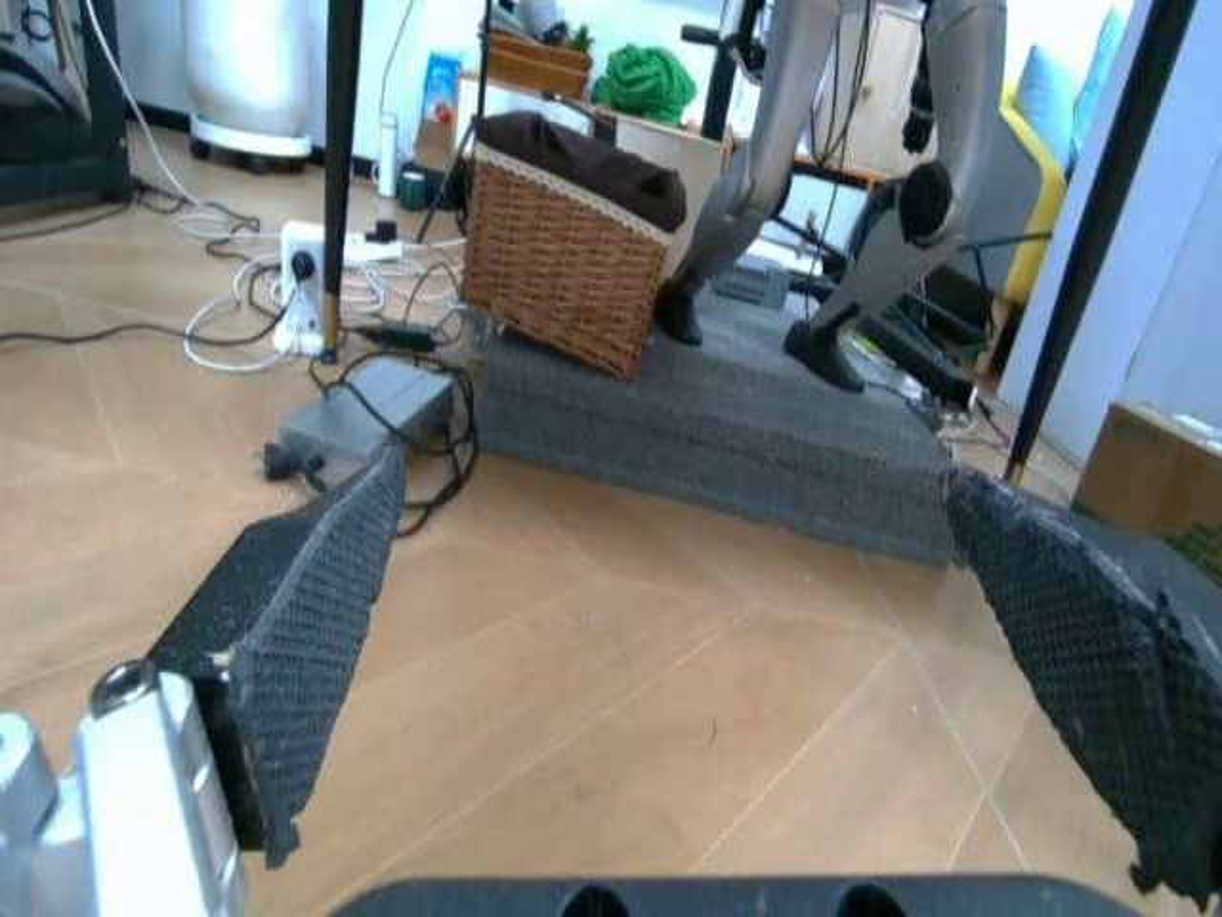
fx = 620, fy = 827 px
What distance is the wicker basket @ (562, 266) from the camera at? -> Around 92.0cm
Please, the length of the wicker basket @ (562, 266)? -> Around 28.5cm
